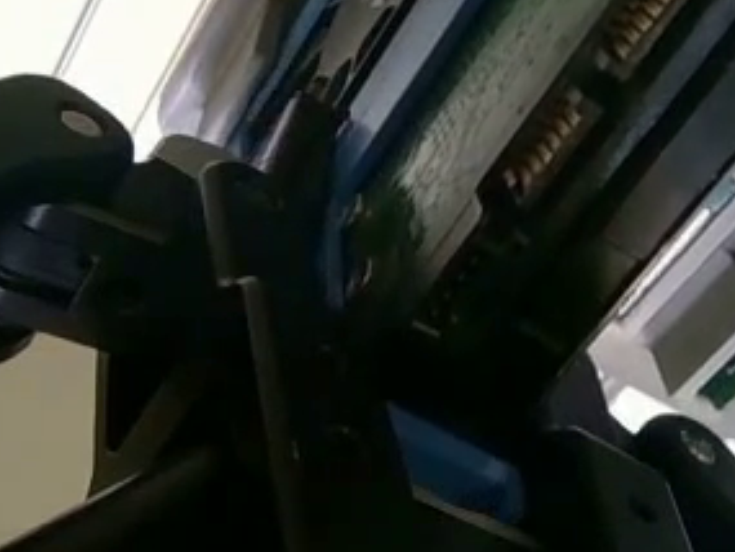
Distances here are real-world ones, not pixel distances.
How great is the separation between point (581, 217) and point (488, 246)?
1.0 centimetres

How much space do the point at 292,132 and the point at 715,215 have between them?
14.7 centimetres

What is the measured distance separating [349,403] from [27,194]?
1.47 inches

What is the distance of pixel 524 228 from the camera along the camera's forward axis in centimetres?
11.0

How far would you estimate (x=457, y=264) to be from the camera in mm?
112

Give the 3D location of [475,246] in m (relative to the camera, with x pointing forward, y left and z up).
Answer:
(0.111, -0.012, 0.003)

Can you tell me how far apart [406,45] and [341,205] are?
0.082ft

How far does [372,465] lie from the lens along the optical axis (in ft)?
0.28

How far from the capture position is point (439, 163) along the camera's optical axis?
0.400ft

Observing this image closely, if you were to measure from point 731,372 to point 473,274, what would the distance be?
178 millimetres

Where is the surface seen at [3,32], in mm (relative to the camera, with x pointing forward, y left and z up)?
(245, 90, 60)

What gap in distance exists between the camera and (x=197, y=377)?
9.9 cm

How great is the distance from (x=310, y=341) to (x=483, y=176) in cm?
2.9

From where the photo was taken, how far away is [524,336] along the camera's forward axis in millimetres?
113

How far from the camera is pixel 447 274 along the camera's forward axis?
11.2cm

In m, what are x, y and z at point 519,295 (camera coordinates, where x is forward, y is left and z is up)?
(0.112, -0.016, -0.002)

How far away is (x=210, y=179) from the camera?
0.12m

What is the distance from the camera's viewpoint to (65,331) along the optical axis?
0.347 ft
